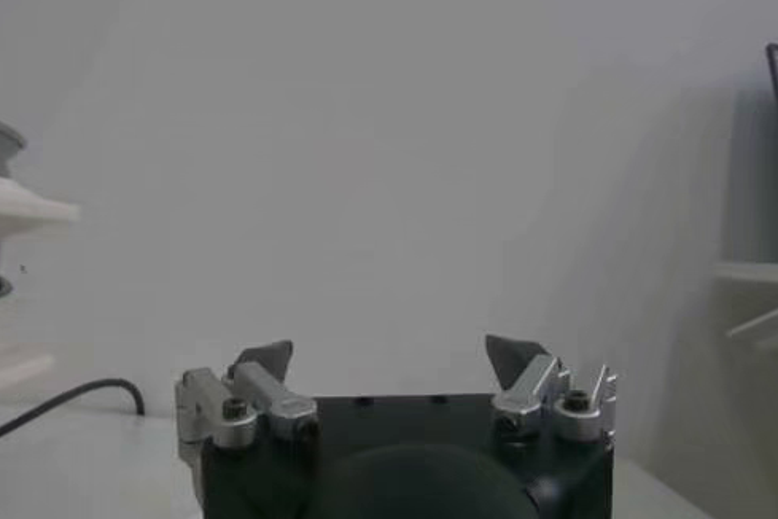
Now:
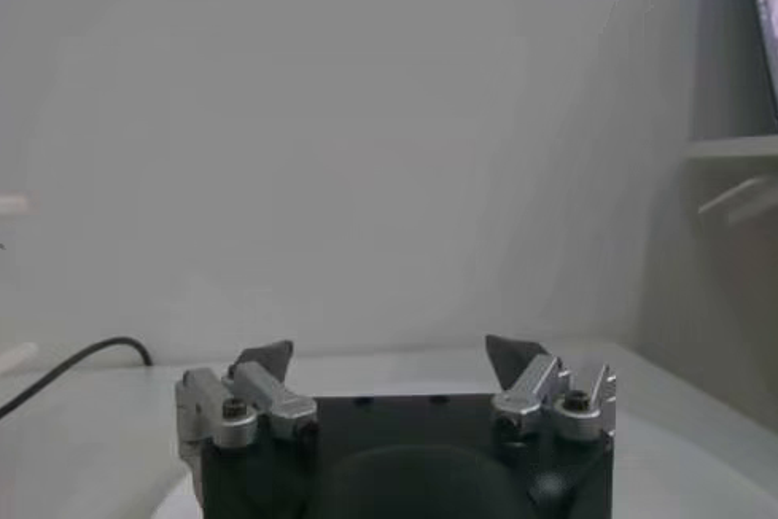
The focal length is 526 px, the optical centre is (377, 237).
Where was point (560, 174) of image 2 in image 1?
[586, 277]
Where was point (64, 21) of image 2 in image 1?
[132, 68]
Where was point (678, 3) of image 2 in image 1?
[713, 130]
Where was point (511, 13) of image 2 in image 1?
[552, 117]
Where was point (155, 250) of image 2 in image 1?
[172, 296]
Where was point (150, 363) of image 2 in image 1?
[142, 412]
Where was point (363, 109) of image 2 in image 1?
[399, 187]
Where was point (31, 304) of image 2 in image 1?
[37, 332]
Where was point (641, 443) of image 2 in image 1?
out of view
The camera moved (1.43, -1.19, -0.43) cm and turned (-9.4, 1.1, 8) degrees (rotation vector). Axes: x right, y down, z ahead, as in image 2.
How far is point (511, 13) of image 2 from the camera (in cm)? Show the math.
In image 1: (552, 117)
Lens distortion: small
Without the rotation = (552, 117) rotated by (9.4, -1.1, -8) degrees = (525, -1)
Disparity in x = 525 - 511 = 14 px
Pixels from centre = 525 - 377 = 148 px
Depth = (focal length × move right - pixels from centre × move ahead) / disparity = (526 × 1.43 - 148 × (-0.43)) / 14 = (752.18 - (-63.64)) / 14 = 815.82 / 14 = 58.3 cm
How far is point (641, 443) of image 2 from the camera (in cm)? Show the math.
In image 1: out of view, so can't triangulate
Depth ≈ 37.9 cm
